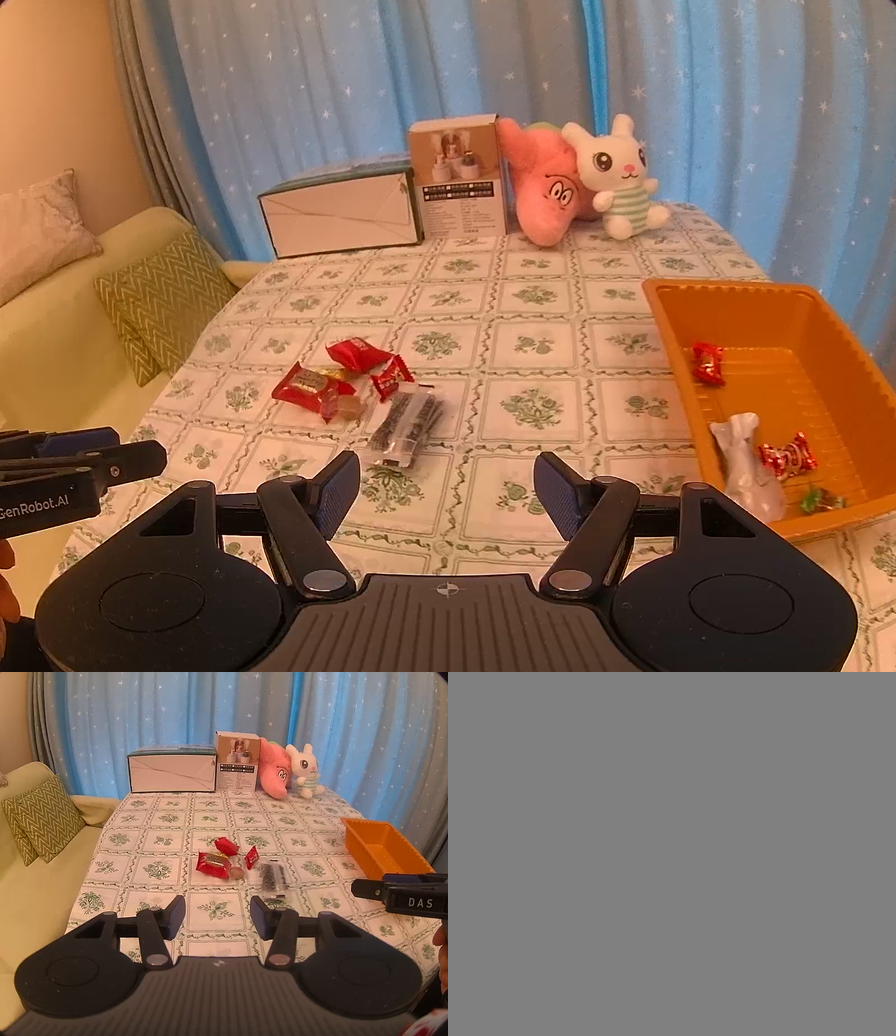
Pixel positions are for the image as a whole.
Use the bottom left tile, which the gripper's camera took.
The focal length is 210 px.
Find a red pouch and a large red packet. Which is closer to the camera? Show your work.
Red pouch: pixel (226, 846), depth ≈ 39.0 cm
Large red packet: pixel (212, 865), depth ≈ 35.0 cm
Comparison: 35.0 < 39.0
Answer: large red packet
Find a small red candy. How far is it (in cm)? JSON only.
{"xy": [251, 857], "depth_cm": 38.7}
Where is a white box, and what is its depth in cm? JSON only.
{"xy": [172, 772], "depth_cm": 60.0}
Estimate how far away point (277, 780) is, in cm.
63.2
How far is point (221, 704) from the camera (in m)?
0.748
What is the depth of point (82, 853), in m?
0.888
